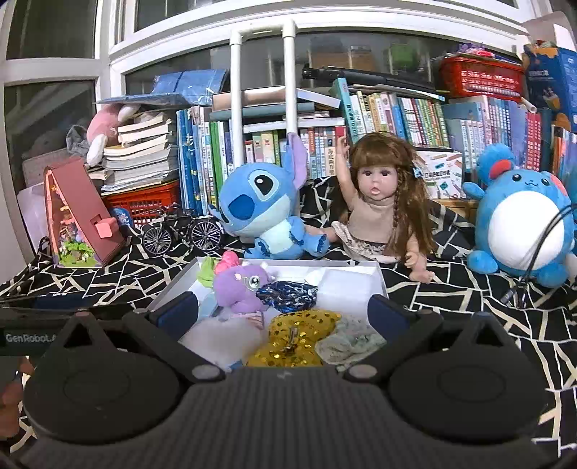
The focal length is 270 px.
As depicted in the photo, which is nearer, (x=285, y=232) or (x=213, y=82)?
(x=285, y=232)

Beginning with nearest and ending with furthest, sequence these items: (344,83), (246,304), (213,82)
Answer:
(246,304) < (344,83) < (213,82)

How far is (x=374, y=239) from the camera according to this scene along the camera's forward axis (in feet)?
1.442

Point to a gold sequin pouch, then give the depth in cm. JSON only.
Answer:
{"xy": [296, 339], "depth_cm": 25.4}

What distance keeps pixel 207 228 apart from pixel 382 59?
675 mm

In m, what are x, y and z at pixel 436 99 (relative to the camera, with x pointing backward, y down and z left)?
(-0.460, -0.280, -0.324)

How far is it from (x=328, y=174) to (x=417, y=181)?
19.8cm

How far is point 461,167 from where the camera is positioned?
45.4 cm

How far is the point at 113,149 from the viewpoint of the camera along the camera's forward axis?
0.511 meters

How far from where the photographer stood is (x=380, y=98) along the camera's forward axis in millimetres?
491

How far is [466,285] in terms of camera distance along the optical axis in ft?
1.147

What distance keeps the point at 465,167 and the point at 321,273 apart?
382mm

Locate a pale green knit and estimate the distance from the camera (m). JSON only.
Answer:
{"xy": [348, 342], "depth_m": 0.224}

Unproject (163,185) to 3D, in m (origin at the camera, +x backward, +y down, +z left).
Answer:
(-0.521, -0.093, 0.254)

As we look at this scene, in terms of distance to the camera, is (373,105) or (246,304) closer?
(246,304)

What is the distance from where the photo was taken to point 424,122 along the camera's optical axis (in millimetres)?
492

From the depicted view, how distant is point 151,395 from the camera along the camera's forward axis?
4.4 centimetres

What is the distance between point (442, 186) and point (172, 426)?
57.1 cm

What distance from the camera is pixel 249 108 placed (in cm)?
49.8
